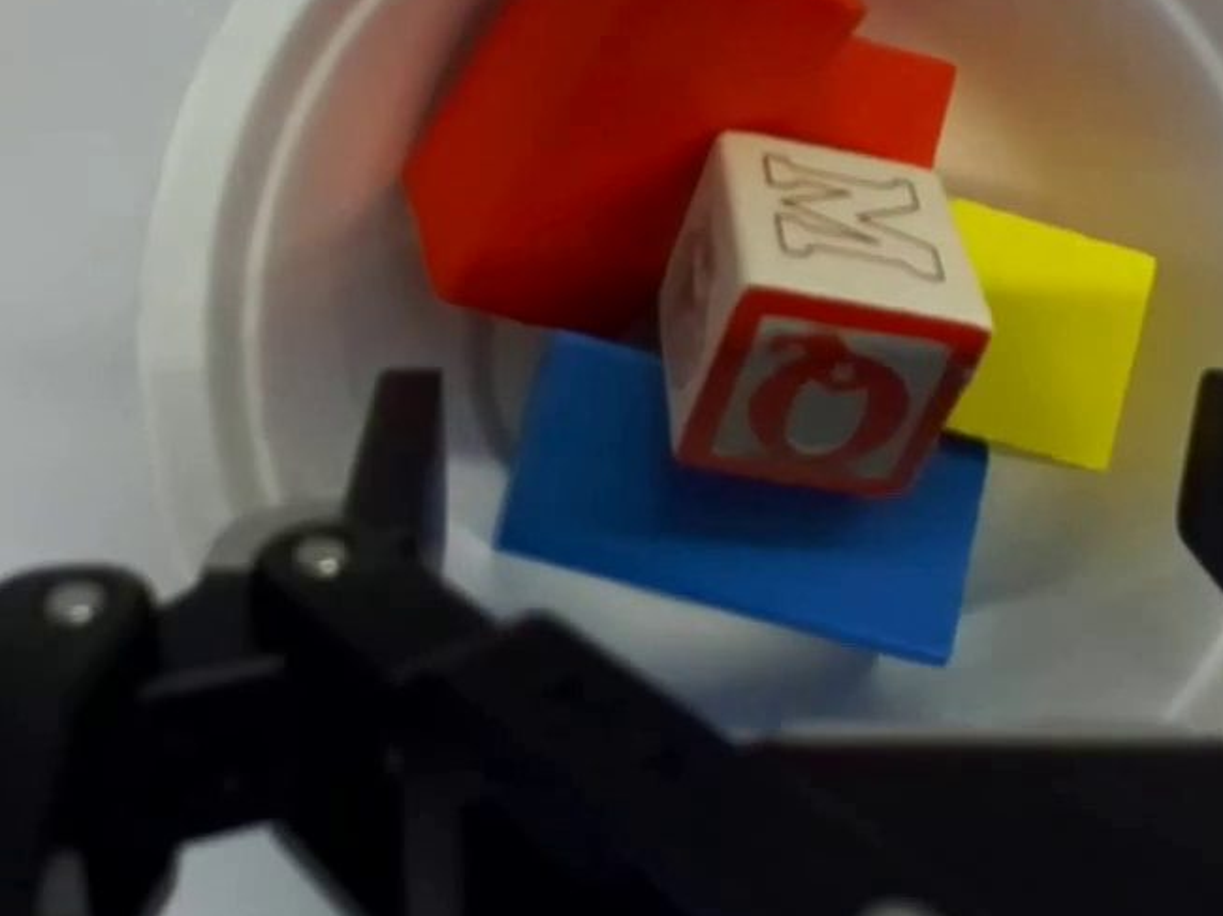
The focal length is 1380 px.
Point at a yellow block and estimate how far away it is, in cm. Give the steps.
Location: (1056, 335)
Opposite edges: (1001, 448), (1058, 227)
Size in the image = √((1058 - 1001)² + (448 - 227)²) = 228 px
Physical size ≈ 3.2 cm
Distance from the camera = focal length · physical size / size in the image = 1380 · 3.2 / 228 = 19.4 cm
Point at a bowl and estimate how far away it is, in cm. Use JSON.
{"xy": [204, 301], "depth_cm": 15.3}
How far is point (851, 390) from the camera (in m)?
0.163
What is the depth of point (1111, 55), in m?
0.196
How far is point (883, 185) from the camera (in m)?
0.175
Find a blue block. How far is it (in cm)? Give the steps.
Location: (740, 544)
Opposite edges: (518, 437), (970, 560)
Size in the image = √((970 - 518)² + (560 - 437)²) = 468 px
Physical size ≈ 6.3 cm
Distance from the camera = focal length · physical size / size in the image = 1380 · 6.3 / 468 = 18.6 cm
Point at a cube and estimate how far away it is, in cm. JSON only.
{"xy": [823, 320], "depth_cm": 15.5}
